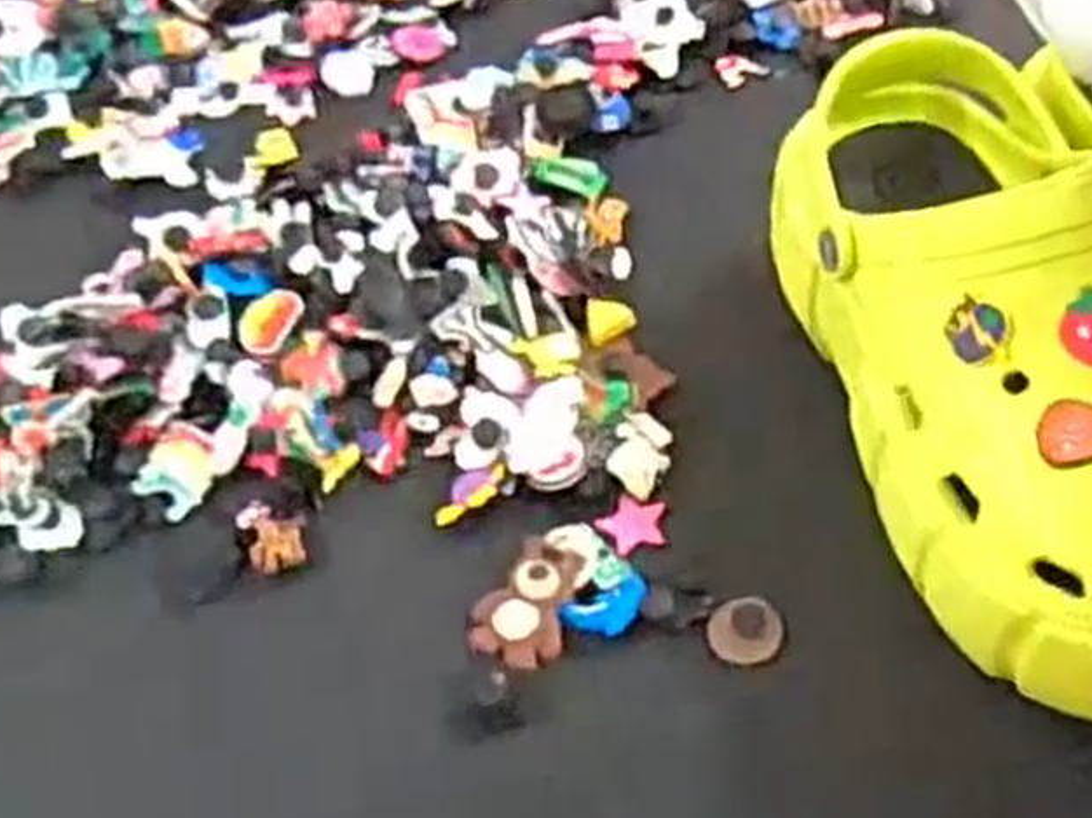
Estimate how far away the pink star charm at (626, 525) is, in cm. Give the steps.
Edge pixels: (593, 524), (663, 524)
Actual size: about 2.5 cm
Size in pixels = 663 - 593 = 70 px
Focal length: about 1380 px
Distance from the camera = focal length * actual size / size in pixels = 1380 * 2.5 / 70 = 49.3 cm
